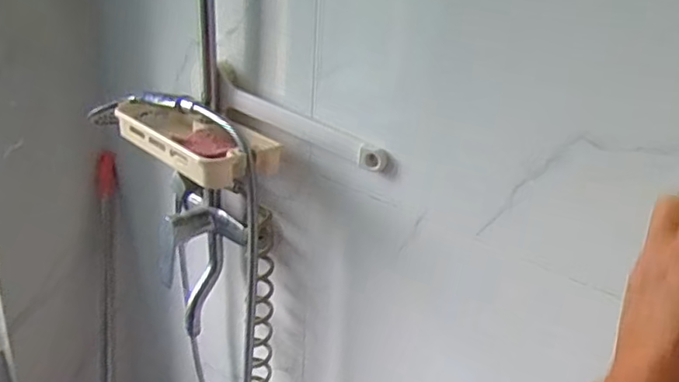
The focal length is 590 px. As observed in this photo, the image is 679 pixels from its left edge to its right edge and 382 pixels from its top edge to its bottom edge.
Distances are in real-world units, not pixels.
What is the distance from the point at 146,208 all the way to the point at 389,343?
0.61 metres

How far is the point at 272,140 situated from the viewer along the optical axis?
2.471ft

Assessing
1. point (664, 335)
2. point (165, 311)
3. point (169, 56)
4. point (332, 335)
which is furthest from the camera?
point (165, 311)

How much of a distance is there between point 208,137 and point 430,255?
34.6cm

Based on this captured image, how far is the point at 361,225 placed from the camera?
72.6 cm

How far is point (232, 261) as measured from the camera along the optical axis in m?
0.94

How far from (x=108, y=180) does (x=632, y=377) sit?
1.06m

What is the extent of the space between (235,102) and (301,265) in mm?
245

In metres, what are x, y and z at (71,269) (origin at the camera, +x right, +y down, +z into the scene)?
(-0.562, 0.164, 1.231)

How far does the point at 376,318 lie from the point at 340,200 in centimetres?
15.8

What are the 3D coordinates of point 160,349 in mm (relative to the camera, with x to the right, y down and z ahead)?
(-403, 357, 1319)

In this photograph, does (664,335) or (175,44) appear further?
(175,44)

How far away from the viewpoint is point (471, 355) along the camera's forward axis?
2.075ft

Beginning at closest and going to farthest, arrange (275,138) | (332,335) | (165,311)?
(275,138) → (332,335) → (165,311)

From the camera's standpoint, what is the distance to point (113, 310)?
1.24 metres

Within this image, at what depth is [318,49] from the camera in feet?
2.31

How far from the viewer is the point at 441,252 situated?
64.0 cm

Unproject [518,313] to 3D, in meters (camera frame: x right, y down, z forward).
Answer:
(0.188, 0.128, 0.615)

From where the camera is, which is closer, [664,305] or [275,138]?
[664,305]

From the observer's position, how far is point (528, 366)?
61.7 centimetres

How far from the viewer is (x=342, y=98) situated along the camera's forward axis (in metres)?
0.69

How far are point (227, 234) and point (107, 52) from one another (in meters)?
0.49

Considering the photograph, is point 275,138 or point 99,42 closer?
point 275,138
